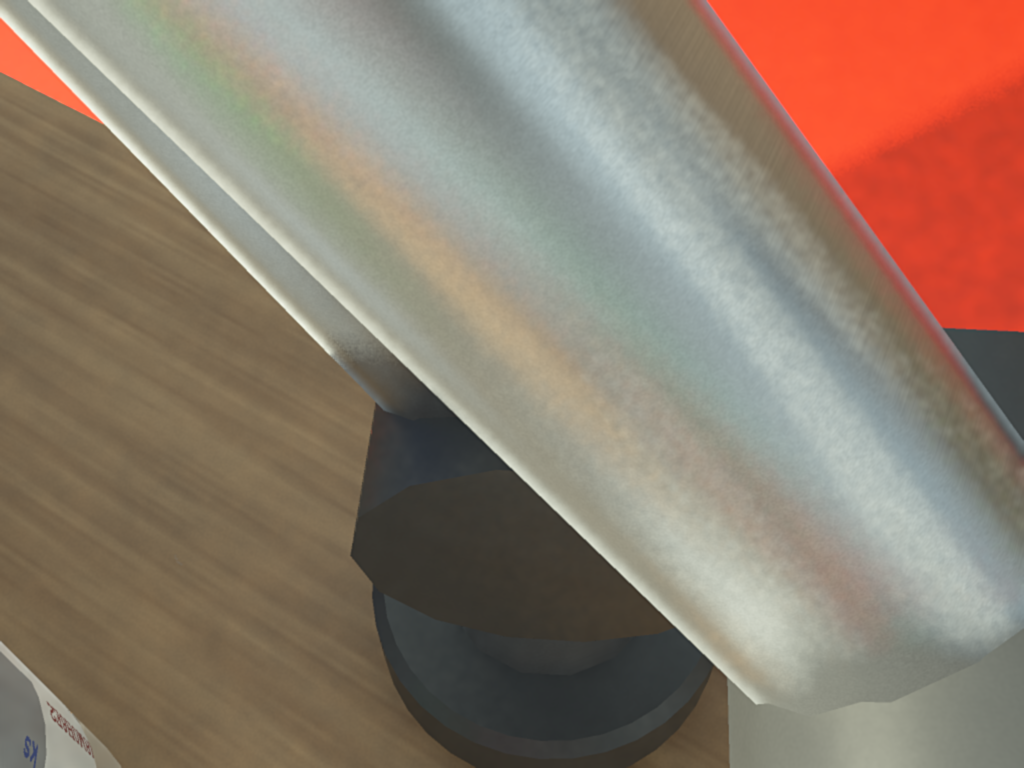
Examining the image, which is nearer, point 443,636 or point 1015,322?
point 443,636

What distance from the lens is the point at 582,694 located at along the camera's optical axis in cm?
34.8

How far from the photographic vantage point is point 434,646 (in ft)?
1.17

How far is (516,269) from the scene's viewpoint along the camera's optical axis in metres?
0.14

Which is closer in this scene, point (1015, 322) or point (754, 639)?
point (754, 639)

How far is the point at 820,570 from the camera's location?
6.70 inches

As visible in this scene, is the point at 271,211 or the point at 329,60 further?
the point at 271,211

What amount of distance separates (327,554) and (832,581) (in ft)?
0.88

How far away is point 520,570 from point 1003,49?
1606mm

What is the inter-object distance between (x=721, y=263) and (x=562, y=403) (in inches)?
1.08

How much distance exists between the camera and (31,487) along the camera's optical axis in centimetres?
42.8

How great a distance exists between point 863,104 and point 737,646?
1.51 meters

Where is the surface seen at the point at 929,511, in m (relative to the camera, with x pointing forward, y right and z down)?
(0.171, 0.060, 0.018)

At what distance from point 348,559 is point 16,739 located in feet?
0.49

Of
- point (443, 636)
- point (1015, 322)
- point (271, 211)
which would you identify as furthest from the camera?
point (1015, 322)

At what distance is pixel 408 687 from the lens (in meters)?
0.35

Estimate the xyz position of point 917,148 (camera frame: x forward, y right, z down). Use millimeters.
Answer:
(1526, 523, -304)

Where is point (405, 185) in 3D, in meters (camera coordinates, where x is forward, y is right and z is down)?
(0.136, -0.012, -0.023)

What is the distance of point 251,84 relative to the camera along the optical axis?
132mm

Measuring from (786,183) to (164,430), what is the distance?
13.11 inches

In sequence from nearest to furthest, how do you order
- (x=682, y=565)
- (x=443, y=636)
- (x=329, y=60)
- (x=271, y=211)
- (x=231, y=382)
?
(x=329, y=60) < (x=271, y=211) < (x=682, y=565) < (x=443, y=636) < (x=231, y=382)

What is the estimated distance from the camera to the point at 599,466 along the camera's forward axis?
0.534 ft

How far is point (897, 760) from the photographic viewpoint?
0.590ft
